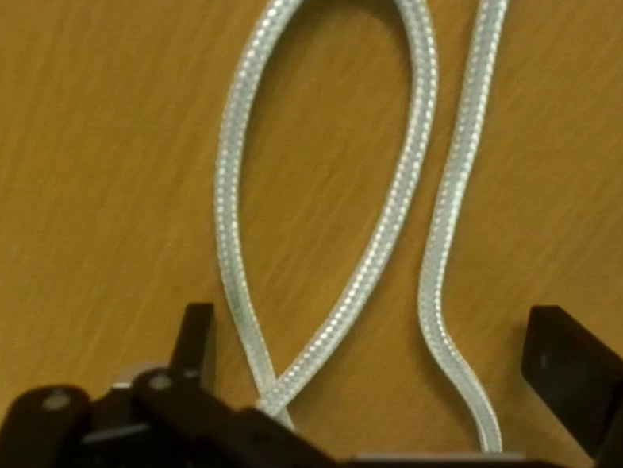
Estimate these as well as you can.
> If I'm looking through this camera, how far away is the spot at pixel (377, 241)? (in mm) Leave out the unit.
157
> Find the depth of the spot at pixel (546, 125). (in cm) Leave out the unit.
15.2
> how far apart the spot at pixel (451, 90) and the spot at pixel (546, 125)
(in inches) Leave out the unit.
1.0
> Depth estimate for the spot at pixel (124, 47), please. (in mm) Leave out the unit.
135
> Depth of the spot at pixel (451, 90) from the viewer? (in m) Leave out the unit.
0.146
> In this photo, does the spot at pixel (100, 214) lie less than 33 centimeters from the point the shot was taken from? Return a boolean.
true
